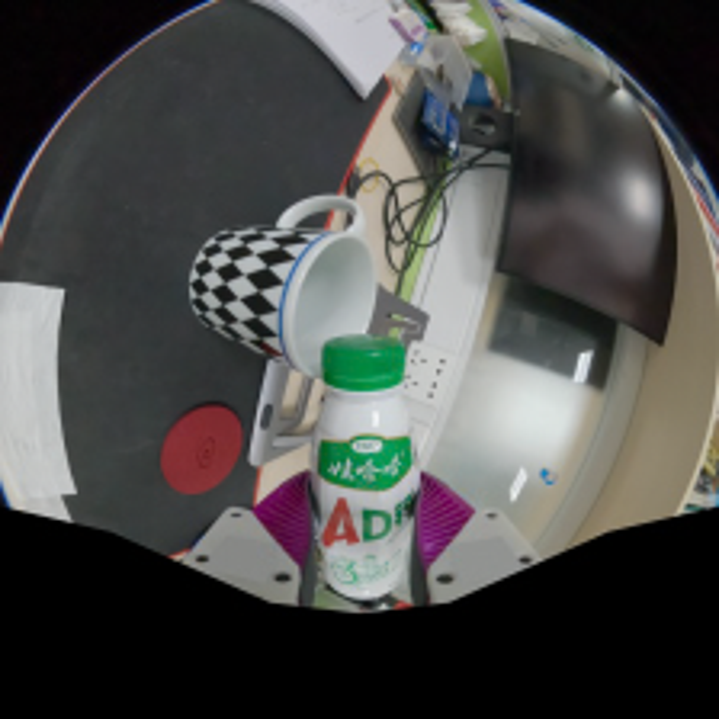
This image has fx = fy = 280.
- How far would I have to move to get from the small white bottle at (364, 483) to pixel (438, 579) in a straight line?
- About 4.9 centimeters apart.
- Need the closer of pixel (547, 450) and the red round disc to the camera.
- The red round disc is in front.
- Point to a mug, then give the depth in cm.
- (284, 280), 11.1 centimeters
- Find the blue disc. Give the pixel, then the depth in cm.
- There isn't a blue disc in this view.
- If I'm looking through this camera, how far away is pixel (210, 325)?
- 16.1 centimeters, roughly.
